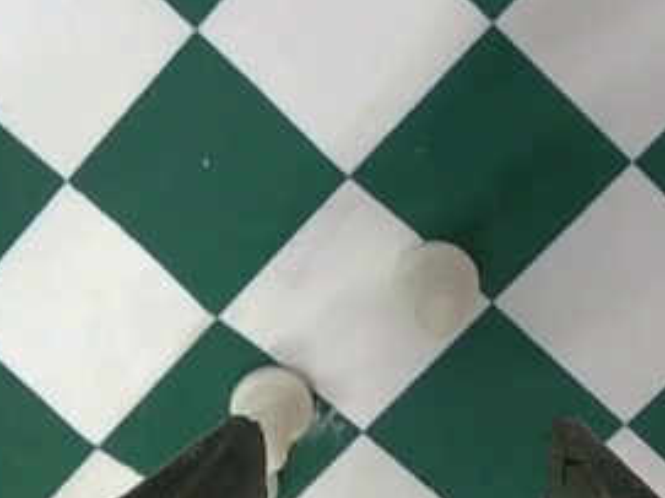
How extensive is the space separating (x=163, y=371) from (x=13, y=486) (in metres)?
0.04

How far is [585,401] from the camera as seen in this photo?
20.3 cm

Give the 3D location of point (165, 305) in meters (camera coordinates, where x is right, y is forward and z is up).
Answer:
(-0.031, 0.204, -0.011)

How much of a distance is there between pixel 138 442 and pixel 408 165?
77 mm

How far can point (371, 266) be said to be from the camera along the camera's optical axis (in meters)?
0.20

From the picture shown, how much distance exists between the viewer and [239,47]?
0.627ft

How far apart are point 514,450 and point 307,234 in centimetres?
6.0

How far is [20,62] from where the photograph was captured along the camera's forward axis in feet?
0.64

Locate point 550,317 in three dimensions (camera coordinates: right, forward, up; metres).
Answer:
(0.042, 0.199, -0.013)

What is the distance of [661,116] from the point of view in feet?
0.62

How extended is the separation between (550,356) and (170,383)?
7.4cm

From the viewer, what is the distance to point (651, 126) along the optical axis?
0.19 m

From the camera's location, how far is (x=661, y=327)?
0.20 metres

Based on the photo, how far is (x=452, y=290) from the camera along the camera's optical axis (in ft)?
0.65

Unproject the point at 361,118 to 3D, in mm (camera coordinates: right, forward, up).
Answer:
(6, 192, 23)

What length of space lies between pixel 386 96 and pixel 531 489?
8.4 cm

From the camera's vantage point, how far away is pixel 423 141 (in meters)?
0.19

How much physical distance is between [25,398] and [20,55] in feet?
0.22
